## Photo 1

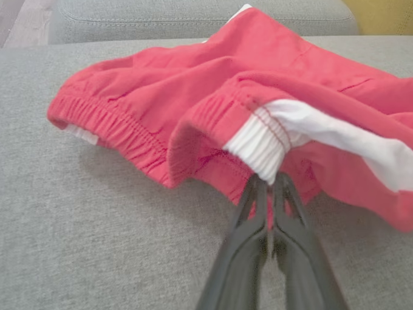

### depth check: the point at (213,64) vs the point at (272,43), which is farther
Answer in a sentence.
Between the point at (213,64) and the point at (272,43), the one lying at greater depth is the point at (272,43).

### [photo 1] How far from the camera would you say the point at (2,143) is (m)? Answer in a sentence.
In camera coordinates, the point at (2,143) has a depth of 0.21 m.

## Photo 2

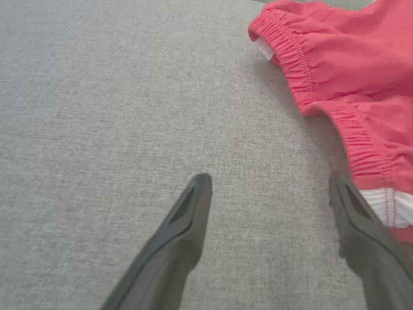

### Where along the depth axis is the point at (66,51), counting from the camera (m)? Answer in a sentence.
The distance from the camera to the point at (66,51) is 0.23 m.

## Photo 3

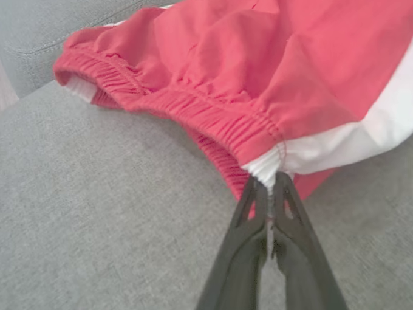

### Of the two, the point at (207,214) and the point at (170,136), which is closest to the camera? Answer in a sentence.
Between the point at (207,214) and the point at (170,136), the one that comes first in depth is the point at (207,214).

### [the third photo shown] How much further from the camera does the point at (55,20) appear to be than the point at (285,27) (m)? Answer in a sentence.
The depth of the point at (55,20) minus the depth of the point at (285,27) comes out to 0.23 m.

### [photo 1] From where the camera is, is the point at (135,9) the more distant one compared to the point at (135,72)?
Yep

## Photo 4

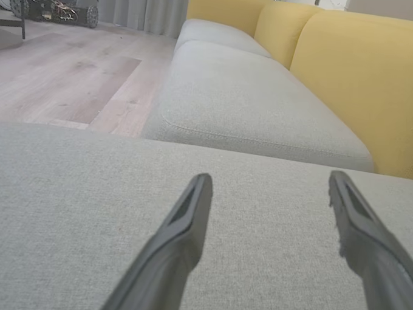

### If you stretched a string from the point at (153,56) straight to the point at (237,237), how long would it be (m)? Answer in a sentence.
The estimated distance from the point at (237,237) to the point at (153,56) is 2.51 m.

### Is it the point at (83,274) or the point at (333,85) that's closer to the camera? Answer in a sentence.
Of the point at (83,274) and the point at (333,85), the camera is closer to the point at (83,274).

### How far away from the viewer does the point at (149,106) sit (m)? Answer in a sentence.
From the lens, the point at (149,106) is about 1.58 m away.

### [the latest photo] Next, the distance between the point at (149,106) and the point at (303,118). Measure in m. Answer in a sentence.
The estimated distance from the point at (303,118) to the point at (149,106) is 1.01 m.

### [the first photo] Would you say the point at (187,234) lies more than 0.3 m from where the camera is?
Nope

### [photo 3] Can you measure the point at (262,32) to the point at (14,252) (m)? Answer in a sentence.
The distance separating the point at (262,32) and the point at (14,252) is roughly 0.18 m.

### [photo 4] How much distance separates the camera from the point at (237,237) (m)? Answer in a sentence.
The distance from the camera to the point at (237,237) is 0.29 m.

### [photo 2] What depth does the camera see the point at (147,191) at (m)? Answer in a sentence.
The z-distance from the camera to the point at (147,191) is 0.16 m.

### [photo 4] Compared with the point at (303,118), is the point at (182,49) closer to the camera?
Nope

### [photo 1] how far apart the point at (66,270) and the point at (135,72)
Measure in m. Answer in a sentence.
The distance from the point at (66,270) to the point at (135,72) is 0.11 m.

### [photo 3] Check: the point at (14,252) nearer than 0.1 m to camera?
Nope

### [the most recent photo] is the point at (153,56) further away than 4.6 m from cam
Nope

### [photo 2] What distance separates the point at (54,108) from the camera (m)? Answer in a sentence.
The camera's distance to the point at (54,108) comes out to 0.19 m.

